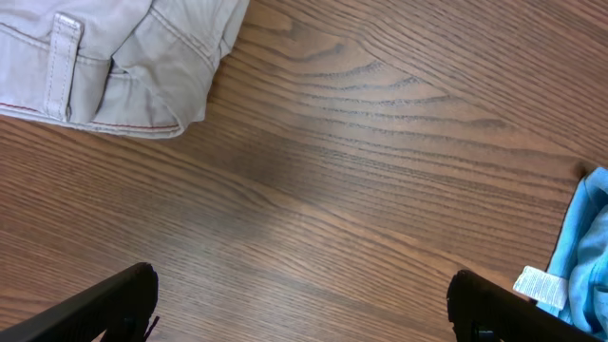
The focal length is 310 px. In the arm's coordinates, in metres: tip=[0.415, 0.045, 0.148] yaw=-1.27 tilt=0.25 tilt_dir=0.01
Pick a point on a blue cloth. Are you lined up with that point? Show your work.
Blue cloth: at (579, 260)
Spot straight below the gripper: (289, 172)
Gap right in the image ≈ 0.257 m
Gap up in the image ≈ -0.079 m
Image right, in the arm's axes = (cos(yaw), sin(yaw)) = (cos(-1.27), sin(-1.27)) = (0.296, -0.955)
Image up, in the arm's axes = (-sin(yaw), cos(yaw)) = (0.955, 0.296)
Move = gap right * image right + gap up * image up = 0.257 * (0.296, -0.955) + (-0.079) * (0.955, 0.296) = (0.001, -0.269) m
Goal = tip + move = (0.415, 0.045) + (0.001, -0.269) = (0.416, -0.224) m
Length of the move = sqrt(0.001^2 + (-0.269)^2) = 0.269 m
Lined up (within 0.02 m)? 0.269 >= 0.02, so no
